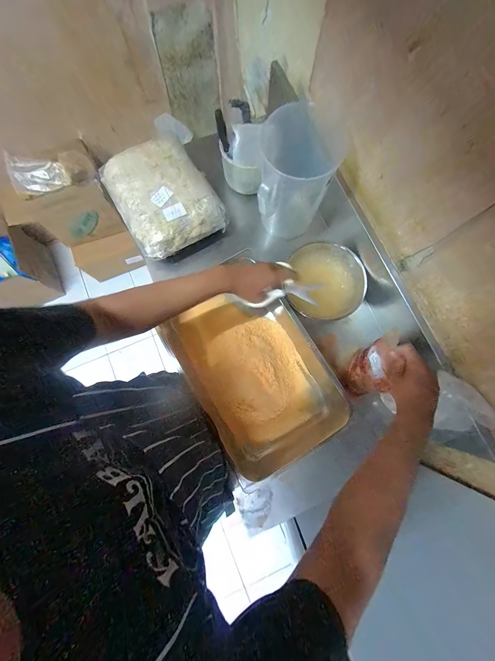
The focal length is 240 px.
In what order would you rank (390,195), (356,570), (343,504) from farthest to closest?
(390,195), (343,504), (356,570)

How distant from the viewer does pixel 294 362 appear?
2.274 ft

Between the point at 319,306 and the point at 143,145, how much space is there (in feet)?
2.353

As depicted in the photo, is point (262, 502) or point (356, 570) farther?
point (262, 502)

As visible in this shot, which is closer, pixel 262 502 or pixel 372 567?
pixel 372 567

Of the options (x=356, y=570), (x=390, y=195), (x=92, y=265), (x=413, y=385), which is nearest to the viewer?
(x=356, y=570)

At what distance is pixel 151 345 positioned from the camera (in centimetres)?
160.7

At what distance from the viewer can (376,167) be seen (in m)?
0.556

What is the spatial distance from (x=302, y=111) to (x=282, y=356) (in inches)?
23.57

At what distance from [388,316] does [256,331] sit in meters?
0.367

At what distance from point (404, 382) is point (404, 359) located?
44 mm

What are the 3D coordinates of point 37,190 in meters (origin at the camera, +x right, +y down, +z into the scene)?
(-1.030, -0.688, 1.196)

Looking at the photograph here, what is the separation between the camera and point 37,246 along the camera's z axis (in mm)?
1500

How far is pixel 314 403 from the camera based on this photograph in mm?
677

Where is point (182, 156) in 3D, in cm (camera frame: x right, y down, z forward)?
(-19.2, -51.3, 72.0)

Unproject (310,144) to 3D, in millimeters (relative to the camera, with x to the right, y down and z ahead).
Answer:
(167, -490, 642)

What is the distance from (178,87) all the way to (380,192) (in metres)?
1.148

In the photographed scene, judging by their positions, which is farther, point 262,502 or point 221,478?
point 262,502

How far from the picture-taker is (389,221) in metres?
0.586

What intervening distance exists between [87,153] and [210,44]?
2.357 ft

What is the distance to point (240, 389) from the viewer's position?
25.58 inches

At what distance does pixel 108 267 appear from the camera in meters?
1.603

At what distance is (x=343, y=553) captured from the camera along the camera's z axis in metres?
0.321
